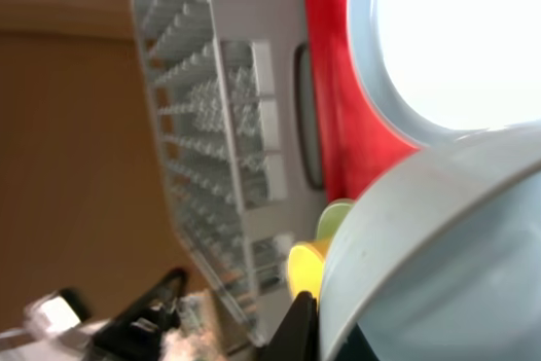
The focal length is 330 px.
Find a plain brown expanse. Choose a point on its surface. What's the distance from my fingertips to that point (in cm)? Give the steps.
Where the fingertips would meet: pixel (318, 306), depth ≈ 9.5 cm
Plain brown expanse: pixel (82, 237), depth ≈ 77.0 cm
Forward = object depth - fingertip depth = 77.0 - 9.5 = 67.5 cm
Right of the fingertips ≈ -54.9 cm
Down from the fingertips ≈ 8.8 cm
Distance = sqrt(forward^2 + right^2 + down^2) = sqrt(67.5^2 + (-54.9)^2 + 8.8^2) = 87.5 cm
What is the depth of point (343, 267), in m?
0.081
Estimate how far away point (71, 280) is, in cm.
75.4
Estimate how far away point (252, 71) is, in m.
0.302
